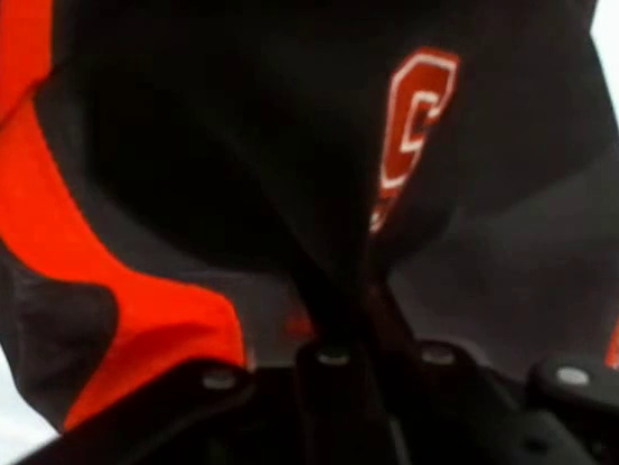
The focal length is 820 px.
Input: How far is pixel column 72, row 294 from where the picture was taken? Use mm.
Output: It's 178 millimetres away.
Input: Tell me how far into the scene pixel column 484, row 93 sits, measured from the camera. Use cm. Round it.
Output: Pixel column 484, row 93 sits about 17 centimetres away.
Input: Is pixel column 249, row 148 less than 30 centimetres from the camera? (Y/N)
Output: Y
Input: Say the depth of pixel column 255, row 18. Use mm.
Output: The depth is 163 millimetres.
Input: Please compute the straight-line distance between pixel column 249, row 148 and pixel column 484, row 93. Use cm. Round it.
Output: They're about 5 centimetres apart.
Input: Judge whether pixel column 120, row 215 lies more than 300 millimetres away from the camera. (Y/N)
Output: N
